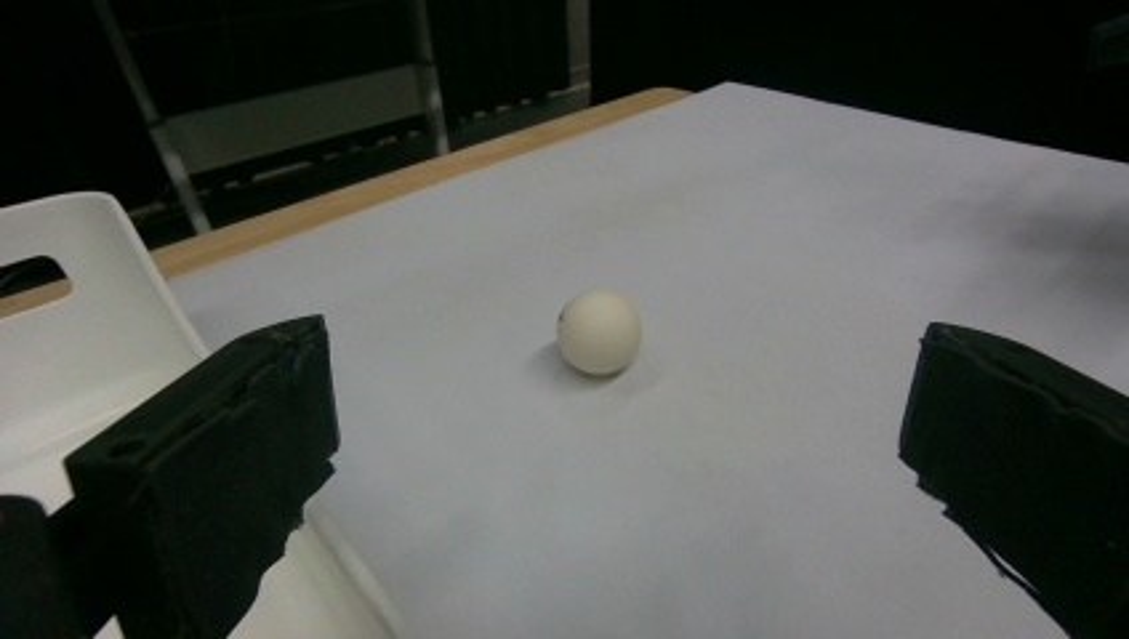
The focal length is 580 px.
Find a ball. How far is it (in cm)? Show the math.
Position in the image: (600, 331)
Endpoints: (597, 288), (597, 376)
Apparent span = 376 − 288 = 88 px
True span ≈ 4.0 cm
Depth = focal length × true span / apparent span = 580 × 4.0 / 88 = 26.4 cm
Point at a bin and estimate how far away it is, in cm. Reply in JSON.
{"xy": [83, 331], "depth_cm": 25.6}
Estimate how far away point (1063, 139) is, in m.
0.60
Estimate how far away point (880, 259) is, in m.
0.36
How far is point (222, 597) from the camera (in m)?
0.06
